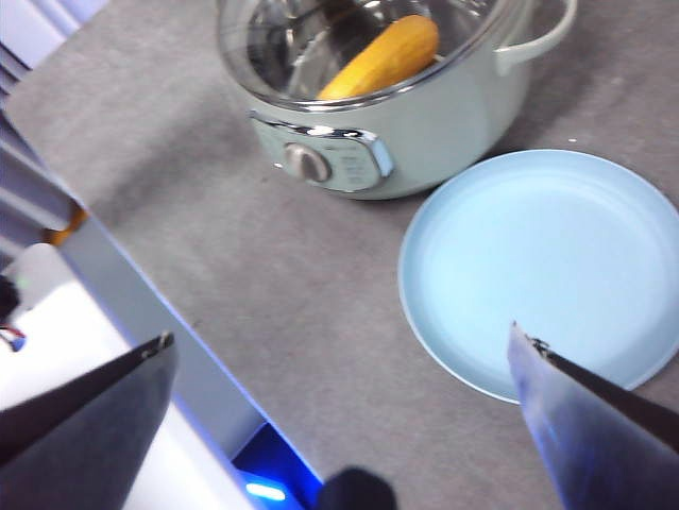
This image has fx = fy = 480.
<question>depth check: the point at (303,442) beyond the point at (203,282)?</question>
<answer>Nope</answer>
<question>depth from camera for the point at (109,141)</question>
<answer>58.7 cm</answer>
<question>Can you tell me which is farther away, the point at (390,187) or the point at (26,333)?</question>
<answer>The point at (26,333)</answer>
